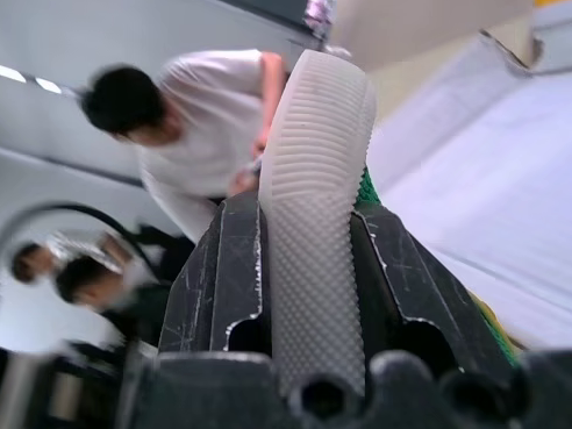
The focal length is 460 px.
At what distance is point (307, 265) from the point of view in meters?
0.074

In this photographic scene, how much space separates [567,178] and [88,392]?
23.7cm

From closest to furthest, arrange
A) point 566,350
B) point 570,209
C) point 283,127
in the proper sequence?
point 566,350
point 283,127
point 570,209

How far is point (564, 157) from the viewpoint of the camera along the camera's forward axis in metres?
0.207

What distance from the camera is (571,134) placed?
0.207 metres

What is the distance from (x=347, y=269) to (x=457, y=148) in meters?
0.229

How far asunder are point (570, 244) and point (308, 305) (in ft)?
0.536

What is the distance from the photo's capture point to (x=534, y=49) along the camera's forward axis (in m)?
0.242

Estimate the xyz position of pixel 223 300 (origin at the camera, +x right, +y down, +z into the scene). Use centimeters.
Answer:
(-0.8, 1.2, 6.2)

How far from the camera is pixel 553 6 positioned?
0.236 meters

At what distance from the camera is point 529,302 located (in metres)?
0.201

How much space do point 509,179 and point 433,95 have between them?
0.346 ft

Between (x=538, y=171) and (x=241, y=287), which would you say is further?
(x=538, y=171)

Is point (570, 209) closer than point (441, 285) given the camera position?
No

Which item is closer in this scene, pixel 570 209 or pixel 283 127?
pixel 283 127

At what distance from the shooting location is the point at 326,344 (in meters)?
0.070

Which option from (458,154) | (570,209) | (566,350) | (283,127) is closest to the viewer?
(566,350)

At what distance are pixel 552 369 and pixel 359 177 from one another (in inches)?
1.74

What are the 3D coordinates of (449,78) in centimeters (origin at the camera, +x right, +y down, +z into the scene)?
(10.8, -9.1, 30.5)

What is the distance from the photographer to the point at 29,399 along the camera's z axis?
20.3cm

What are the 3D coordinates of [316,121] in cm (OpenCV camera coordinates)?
(0.6, -1.8, 8.7)

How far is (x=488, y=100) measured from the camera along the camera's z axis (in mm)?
264

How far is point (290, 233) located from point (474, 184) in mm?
209
